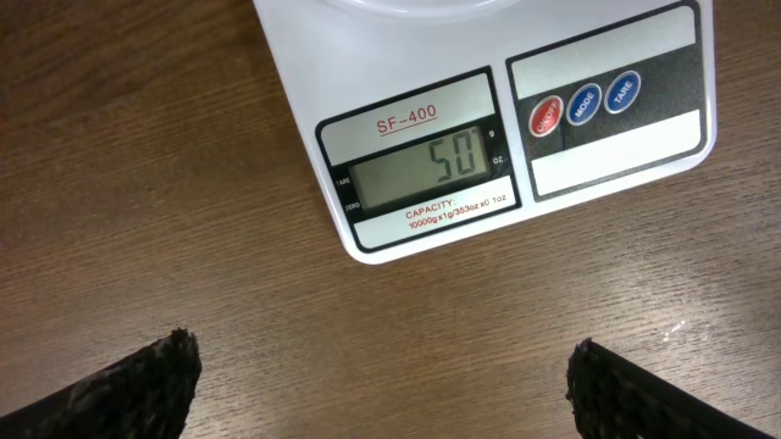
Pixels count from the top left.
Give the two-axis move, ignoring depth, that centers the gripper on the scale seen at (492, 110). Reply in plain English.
Correction is 3.8 cm to the right and 4.4 cm up.
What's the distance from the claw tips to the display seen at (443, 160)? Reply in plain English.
Around 8.4 cm to the display seen at (443, 160).
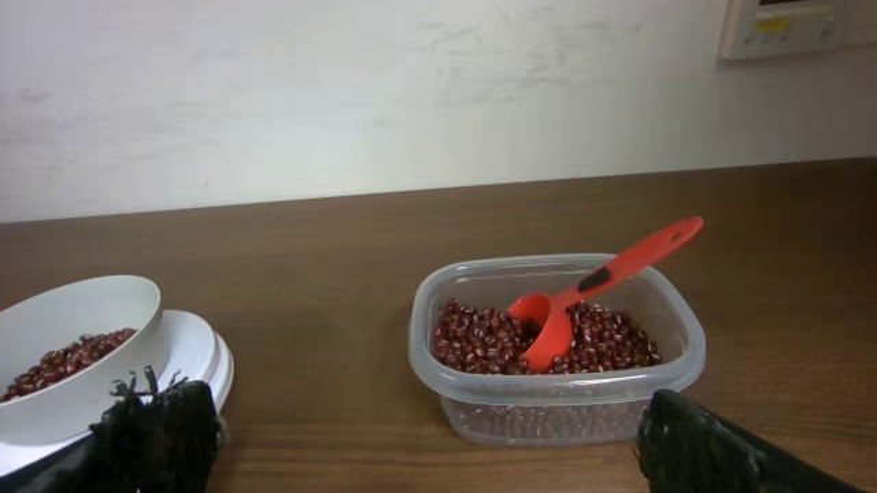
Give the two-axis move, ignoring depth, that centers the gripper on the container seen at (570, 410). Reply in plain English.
Correction is 7.1 cm to the right and 10.6 cm down.
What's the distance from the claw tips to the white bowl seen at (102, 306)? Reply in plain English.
Around 33.4 cm to the white bowl seen at (102, 306).
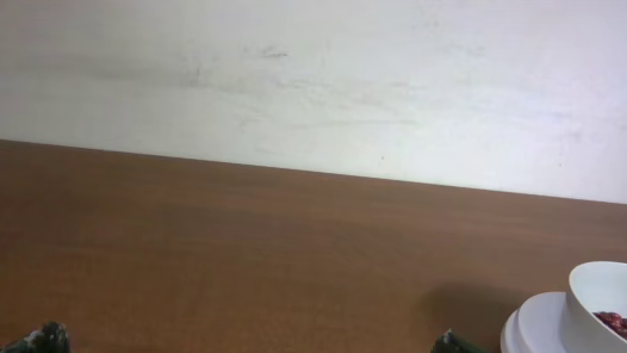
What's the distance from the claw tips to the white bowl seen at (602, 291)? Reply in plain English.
Around 34.2 cm to the white bowl seen at (602, 291).
